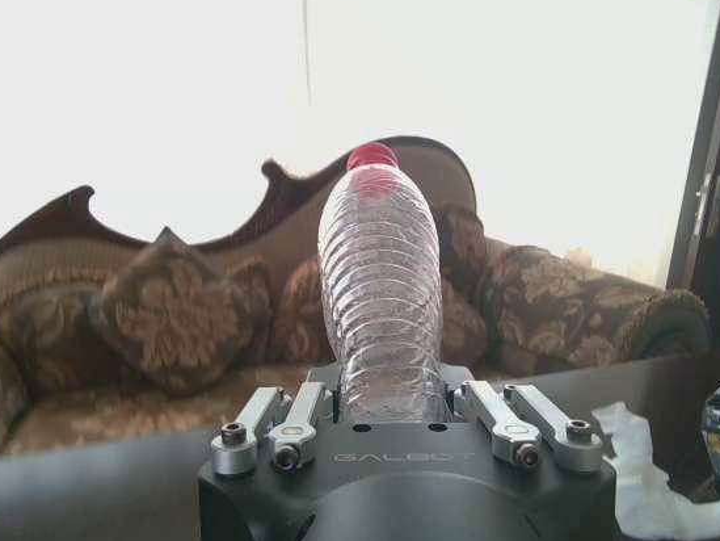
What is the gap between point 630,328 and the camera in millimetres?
1189

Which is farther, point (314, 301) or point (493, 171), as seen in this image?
point (493, 171)

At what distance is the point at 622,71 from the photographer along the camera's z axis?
2037 millimetres

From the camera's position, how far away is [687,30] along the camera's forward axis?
6.336ft

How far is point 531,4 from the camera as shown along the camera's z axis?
1.84m

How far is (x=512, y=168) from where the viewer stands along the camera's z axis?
6.553 ft

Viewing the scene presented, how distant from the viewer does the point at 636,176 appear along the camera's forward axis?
2188 mm

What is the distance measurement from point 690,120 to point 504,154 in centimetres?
72.3

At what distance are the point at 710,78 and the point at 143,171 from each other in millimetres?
2024

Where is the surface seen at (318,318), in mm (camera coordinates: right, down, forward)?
(-118, 135, 1463)

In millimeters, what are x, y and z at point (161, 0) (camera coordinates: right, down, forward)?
(-564, -768, 1447)

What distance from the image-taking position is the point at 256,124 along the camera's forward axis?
5.440 ft

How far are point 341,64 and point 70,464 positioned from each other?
154.5cm

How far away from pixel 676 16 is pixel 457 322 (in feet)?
5.14

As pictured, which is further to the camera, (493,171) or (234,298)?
(493,171)

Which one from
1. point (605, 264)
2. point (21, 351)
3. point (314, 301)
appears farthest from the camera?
point (605, 264)

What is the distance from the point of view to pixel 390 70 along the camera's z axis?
1.76 metres
